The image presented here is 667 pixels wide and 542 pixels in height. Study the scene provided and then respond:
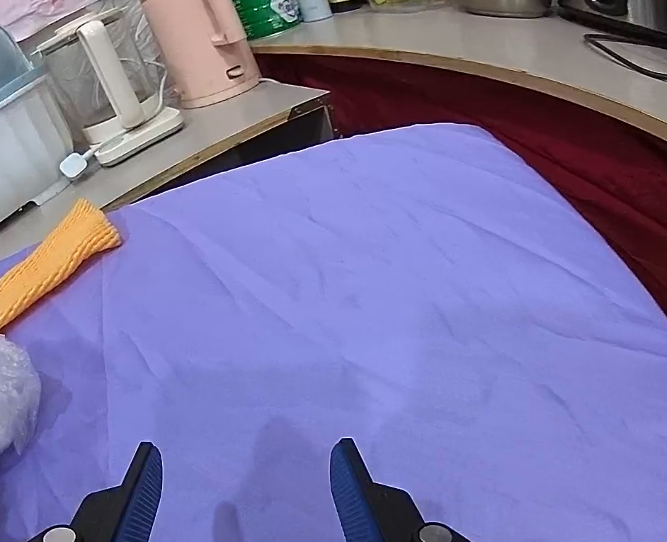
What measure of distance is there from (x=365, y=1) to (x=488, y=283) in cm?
83.6

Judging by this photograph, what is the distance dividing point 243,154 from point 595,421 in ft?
1.628

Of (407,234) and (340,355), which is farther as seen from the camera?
(407,234)

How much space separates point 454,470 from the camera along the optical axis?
0.474ft

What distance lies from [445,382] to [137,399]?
0.471 feet

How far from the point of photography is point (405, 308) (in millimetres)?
209

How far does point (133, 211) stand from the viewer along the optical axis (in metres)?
0.339

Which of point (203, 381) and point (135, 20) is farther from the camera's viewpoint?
point (135, 20)

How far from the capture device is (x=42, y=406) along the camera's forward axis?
7.69 inches

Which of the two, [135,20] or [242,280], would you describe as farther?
[135,20]

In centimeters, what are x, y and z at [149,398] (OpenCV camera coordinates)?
(-8.7, 6.0, 18.9)

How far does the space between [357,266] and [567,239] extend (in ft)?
0.413

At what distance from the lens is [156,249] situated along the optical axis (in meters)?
0.287

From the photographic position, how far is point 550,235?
234 mm

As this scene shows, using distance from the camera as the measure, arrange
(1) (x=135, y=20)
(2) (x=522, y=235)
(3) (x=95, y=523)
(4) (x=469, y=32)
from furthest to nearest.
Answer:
(1) (x=135, y=20), (4) (x=469, y=32), (2) (x=522, y=235), (3) (x=95, y=523)

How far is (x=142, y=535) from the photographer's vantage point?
0.078m

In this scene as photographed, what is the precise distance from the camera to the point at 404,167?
0.309m

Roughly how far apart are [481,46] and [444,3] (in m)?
0.336

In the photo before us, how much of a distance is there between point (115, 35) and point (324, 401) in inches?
22.96

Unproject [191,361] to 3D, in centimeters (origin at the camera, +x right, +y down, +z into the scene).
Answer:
(-6.9, 4.4, 20.4)

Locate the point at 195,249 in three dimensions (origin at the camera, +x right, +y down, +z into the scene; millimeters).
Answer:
(-90, -15, 277)

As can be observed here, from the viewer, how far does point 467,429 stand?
0.513ft

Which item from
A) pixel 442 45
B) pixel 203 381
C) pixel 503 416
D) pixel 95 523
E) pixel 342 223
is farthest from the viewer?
pixel 442 45
